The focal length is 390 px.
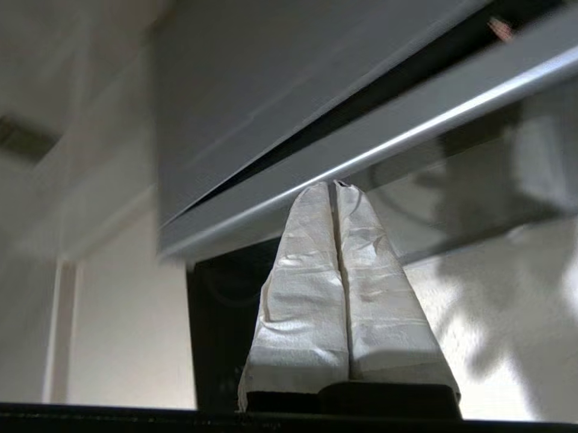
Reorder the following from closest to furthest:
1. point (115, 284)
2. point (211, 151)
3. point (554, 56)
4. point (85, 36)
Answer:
point (554, 56), point (211, 151), point (85, 36), point (115, 284)

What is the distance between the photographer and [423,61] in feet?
0.756

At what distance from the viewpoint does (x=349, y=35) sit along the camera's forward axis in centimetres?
27.7

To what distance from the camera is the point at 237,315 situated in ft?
2.120

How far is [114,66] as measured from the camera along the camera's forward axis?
62.0cm

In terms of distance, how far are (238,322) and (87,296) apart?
1.801 ft

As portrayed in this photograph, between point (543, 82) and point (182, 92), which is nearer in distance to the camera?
point (543, 82)

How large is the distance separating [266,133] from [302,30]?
0.091 metres

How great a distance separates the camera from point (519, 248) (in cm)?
42.9

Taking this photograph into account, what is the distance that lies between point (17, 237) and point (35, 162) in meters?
0.287

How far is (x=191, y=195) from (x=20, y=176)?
0.624 m

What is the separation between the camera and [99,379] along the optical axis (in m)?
0.851

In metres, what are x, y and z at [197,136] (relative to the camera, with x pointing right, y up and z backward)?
(-0.085, 0.075, -0.366)

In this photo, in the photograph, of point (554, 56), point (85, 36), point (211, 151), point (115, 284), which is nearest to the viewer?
point (554, 56)

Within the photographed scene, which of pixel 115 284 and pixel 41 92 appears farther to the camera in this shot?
pixel 115 284

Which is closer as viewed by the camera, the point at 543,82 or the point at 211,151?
the point at 543,82

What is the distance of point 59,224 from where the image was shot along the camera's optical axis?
913 mm

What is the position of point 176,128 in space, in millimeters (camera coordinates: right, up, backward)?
(-115, 89, -397)

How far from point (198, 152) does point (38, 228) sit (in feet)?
2.479

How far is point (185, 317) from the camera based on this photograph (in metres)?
0.735

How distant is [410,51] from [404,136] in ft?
0.183

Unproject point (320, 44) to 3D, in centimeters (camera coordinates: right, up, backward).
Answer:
(2.4, 13.1, -29.5)

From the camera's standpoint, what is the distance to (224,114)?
0.348m
